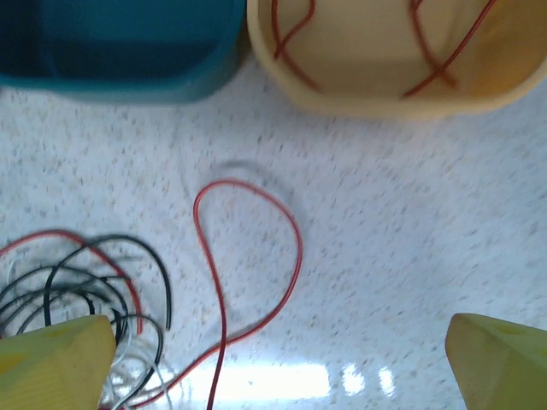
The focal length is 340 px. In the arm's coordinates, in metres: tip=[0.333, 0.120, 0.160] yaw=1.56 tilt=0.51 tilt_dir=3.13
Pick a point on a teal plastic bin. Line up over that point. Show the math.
Teal plastic bin: at (122, 51)
Where the gripper would land: (278, 267)
Offset right in the picture ≈ -0.110 m
Offset up in the picture ≈ 0.154 m
Picture right, in the arm's axes = (cos(yaw), sin(yaw)) = (cos(1.56), sin(1.56)) = (0.011, 1.000)
Picture up, in the arm's axes = (-sin(yaw), cos(yaw)) = (-1.000, 0.011)
Move = offset right · picture right + offset up · picture up = -0.110 · (0.011, 1.000) + 0.154 · (-1.000, 0.011) = (-0.155, -0.108) m
Target = tip + move = (0.333, 0.120) + (-0.155, -0.108) = (0.178, 0.012) m
Distance to move = √((-0.155)² + (-0.108)²) = 0.189 m
Already lined up (within 0.02 m)? 0.189 ≥ 0.02, so no
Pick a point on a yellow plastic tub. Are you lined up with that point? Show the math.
Yellow plastic tub: at (357, 55)
Where the gripper would land: (278, 267)
Offset right in the picture ≈ 0.055 m
Offset up in the picture ≈ 0.148 m
Picture right, in the arm's axes = (cos(yaw), sin(yaw)) = (cos(1.56), sin(1.56)) = (0.011, 1.000)
Picture up, in the arm's axes = (-sin(yaw), cos(yaw)) = (-1.000, 0.011)
Move = offset right · picture right + offset up · picture up = 0.055 · (0.011, 1.000) + 0.148 · (-1.000, 0.011) = (-0.147, 0.057) m
Target = tip + move = (0.333, 0.120) + (-0.147, 0.057) = (0.186, 0.177) m
Distance to move = √((-0.147)² + 0.057²) = 0.158 m
Lined up (within 0.02 m)? 0.158 ≥ 0.02, so no
